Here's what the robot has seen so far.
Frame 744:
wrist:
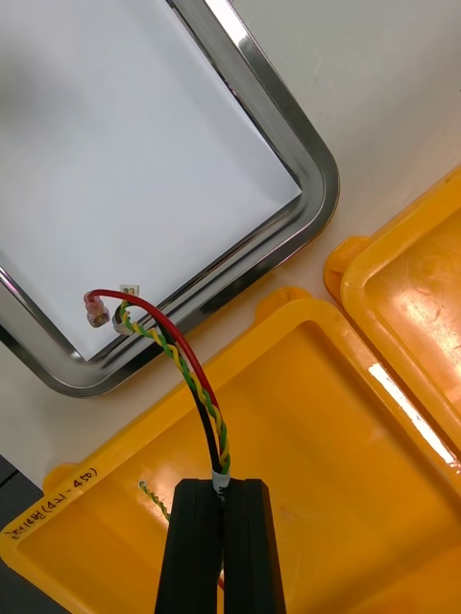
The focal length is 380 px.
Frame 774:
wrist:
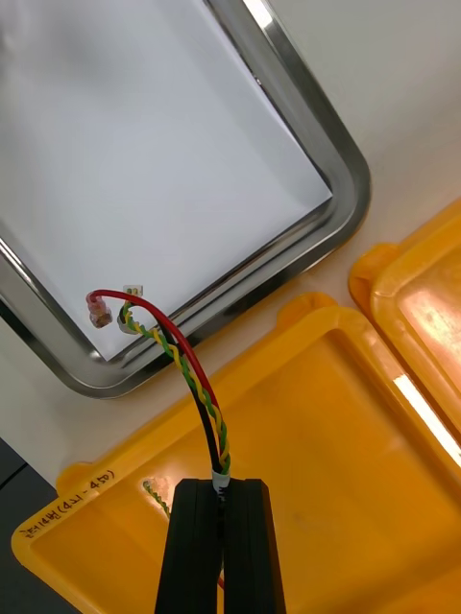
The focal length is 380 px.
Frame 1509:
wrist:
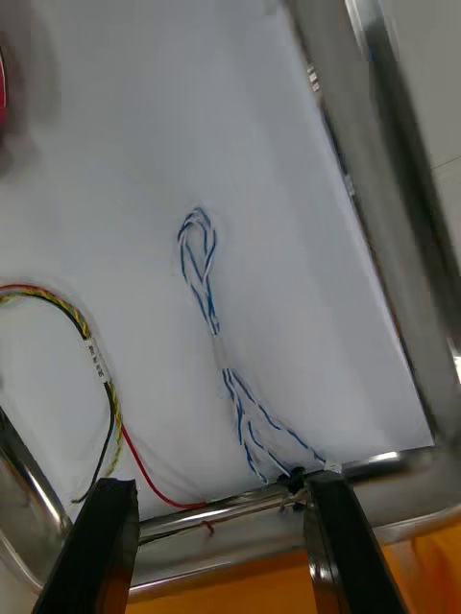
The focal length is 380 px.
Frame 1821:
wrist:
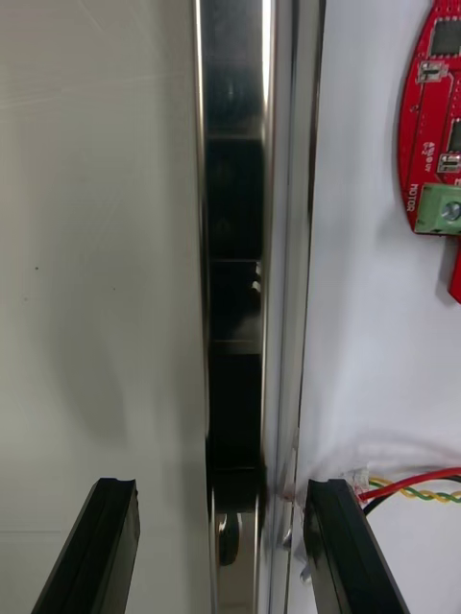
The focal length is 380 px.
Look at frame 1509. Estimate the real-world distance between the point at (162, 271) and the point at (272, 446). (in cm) Looks like 10.9 cm.
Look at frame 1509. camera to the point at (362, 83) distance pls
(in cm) It's roughly 12.7 cm from the lens.
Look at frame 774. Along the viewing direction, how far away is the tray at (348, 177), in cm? 24.0 cm from the camera.
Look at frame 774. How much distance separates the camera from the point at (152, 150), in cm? The point at (152, 150) sits about 25.9 cm away.
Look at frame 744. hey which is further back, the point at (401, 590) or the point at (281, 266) Looks like the point at (401, 590).
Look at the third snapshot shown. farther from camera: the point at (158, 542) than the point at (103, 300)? yes
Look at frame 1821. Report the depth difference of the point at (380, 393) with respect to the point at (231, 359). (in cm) I'd say 3.4 cm.
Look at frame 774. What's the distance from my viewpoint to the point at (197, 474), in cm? 33.4 cm or so.
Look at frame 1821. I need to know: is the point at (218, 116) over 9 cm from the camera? no
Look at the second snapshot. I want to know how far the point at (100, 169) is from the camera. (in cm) It's 26.2 cm away.
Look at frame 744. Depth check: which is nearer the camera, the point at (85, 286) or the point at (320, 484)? The point at (85, 286) is nearer.
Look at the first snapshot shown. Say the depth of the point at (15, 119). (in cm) Roughly 25.6 cm.
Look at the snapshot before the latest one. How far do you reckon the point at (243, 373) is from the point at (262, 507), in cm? They're about 7.9 cm apart.
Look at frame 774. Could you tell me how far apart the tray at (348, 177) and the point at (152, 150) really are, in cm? It comes to 13.2 cm.
